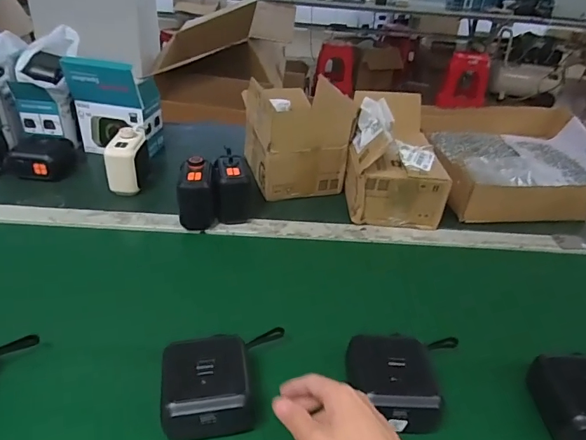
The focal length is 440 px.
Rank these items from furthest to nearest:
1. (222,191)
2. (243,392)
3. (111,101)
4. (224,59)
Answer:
(224,59) → (111,101) → (222,191) → (243,392)

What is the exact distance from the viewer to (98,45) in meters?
2.21

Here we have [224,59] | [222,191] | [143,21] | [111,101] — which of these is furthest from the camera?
[143,21]

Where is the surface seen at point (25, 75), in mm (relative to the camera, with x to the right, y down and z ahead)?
(-479, -259, 784)

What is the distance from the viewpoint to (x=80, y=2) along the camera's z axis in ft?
7.04

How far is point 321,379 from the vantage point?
38.6 centimetres

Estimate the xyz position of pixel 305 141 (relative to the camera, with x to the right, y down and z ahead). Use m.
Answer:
(0.022, -0.140, 0.779)

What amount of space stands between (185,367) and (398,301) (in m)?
0.41

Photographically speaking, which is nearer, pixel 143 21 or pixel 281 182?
pixel 281 182

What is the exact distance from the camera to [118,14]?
85.17 inches

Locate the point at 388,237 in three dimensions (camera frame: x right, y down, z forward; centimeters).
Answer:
(16.3, 3.0, 74.5)

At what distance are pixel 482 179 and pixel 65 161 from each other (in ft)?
2.65

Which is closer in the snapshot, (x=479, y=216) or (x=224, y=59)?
(x=479, y=216)

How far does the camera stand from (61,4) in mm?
2137

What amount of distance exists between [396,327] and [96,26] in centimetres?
218.4

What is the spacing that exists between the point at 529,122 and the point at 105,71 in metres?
1.04

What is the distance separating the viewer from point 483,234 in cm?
77.9

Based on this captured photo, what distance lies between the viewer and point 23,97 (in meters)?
0.83

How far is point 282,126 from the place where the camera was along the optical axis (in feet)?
2.50

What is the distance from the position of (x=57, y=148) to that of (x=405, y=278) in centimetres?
67.3

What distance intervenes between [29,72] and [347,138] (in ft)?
1.94

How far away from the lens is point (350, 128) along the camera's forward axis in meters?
0.78

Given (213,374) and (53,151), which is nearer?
(213,374)
